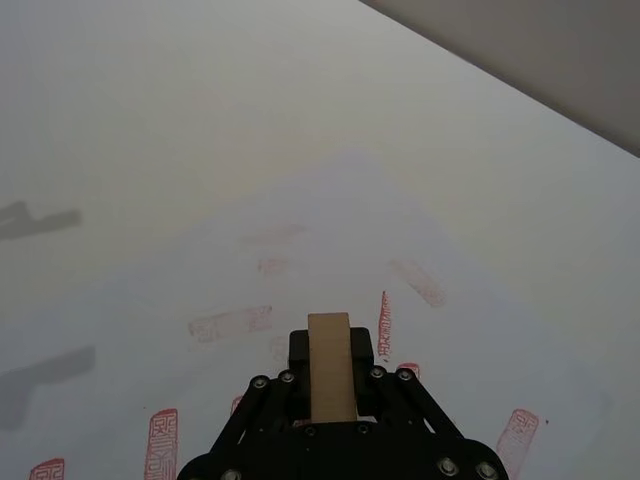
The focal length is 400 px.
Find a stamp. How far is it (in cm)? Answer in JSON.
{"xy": [161, 460], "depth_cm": 17.0}
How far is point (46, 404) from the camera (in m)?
0.177
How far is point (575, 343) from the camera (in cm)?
21.3
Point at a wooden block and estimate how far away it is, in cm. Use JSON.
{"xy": [330, 330], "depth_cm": 16.2}
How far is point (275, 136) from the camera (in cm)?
27.5
